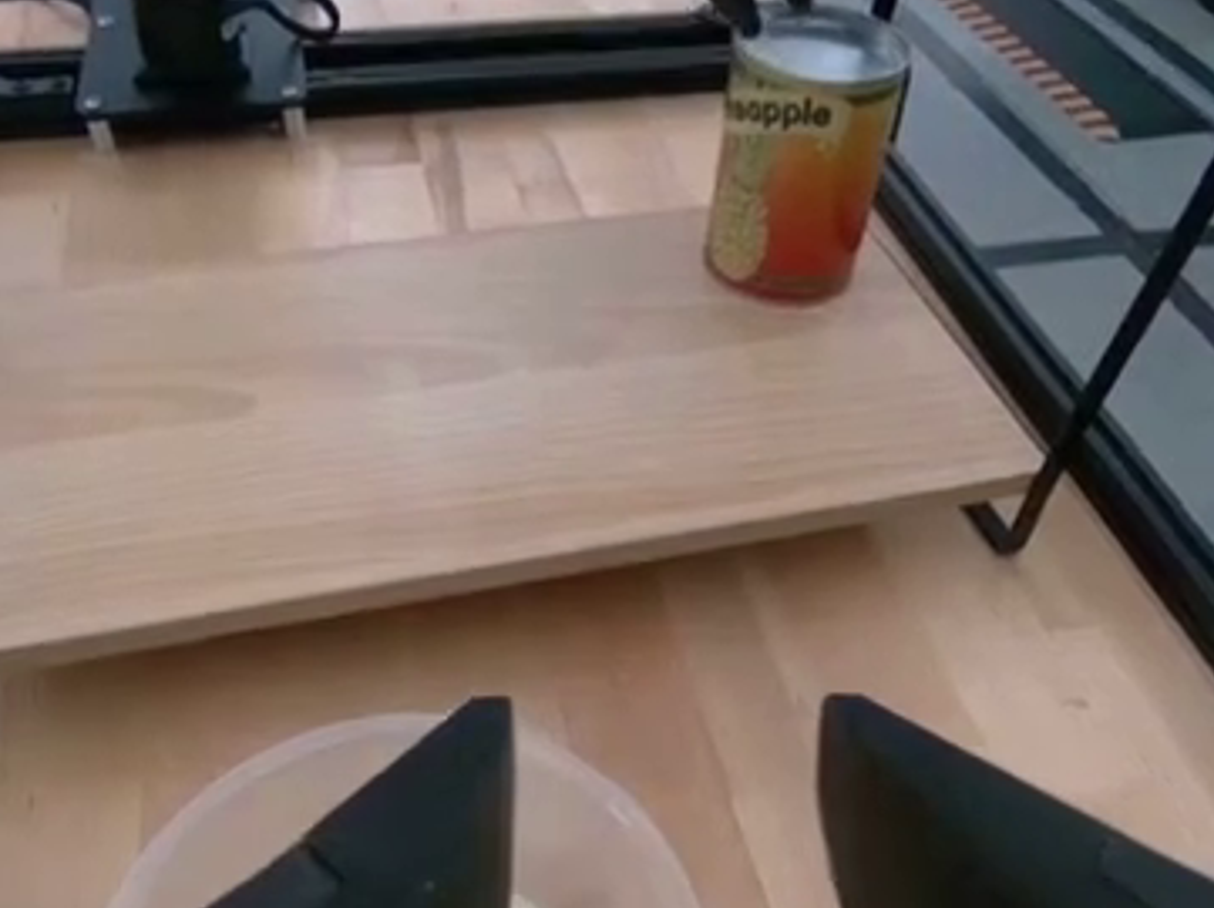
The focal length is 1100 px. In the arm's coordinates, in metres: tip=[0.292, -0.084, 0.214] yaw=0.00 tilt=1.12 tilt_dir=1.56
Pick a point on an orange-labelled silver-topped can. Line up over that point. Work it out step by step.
Orange-labelled silver-topped can: at (805, 153)
Going straight down, the gripper lands: below the picture
Offset right in the picture ~ 0.076 m
Offset up in the picture ~ 0.339 m
Picture right, in the arm's axes = (cos(yaw), sin(yaw)) = (cos(0.00), sin(0.00)) = (1.000, 0.000)
Picture up, in the arm's axes = (-sin(yaw), cos(yaw)) = (0.000, 1.000)
Move = offset right * picture right + offset up * picture up = 0.076 * (1.000, 0.000) + 0.339 * (0.000, 1.000) = (0.076, 0.339) m
New position = tip + move = (0.292, -0.084) + (0.076, 0.339) = (0.368, 0.255) m
Distance to move = sqrt(0.076**2 + 0.339**2) = 0.347 m
Lined up already (within 0.02 m)? 0.347 >= 0.02, so no
